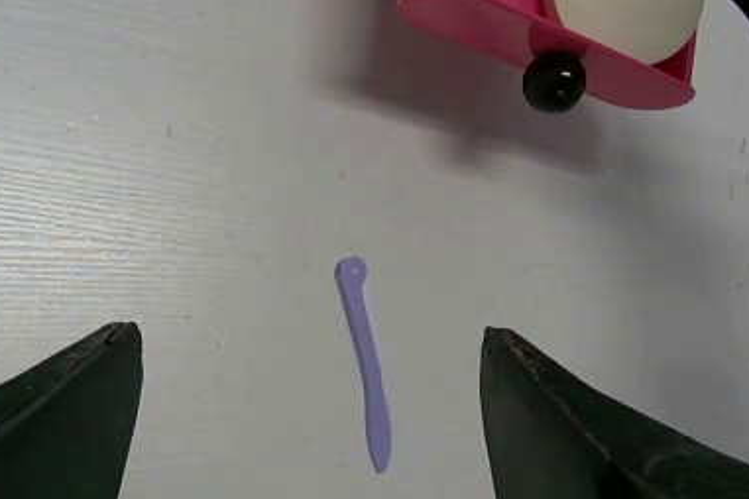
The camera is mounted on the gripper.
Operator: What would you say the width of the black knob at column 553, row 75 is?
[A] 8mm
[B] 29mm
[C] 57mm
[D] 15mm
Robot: [B]
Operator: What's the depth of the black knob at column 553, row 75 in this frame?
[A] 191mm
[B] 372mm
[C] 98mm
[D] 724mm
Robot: [B]
